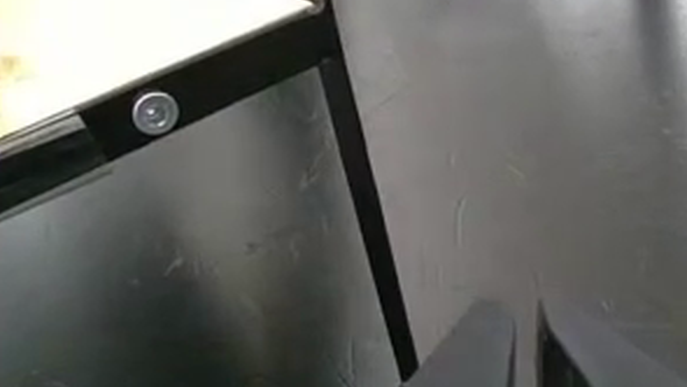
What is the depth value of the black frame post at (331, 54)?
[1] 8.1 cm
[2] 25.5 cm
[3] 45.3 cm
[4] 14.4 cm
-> 4
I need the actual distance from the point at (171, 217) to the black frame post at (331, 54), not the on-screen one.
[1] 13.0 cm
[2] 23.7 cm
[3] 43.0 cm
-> 2
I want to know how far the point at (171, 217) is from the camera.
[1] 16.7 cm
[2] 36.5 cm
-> 2
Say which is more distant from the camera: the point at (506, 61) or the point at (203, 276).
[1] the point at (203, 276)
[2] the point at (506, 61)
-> 2
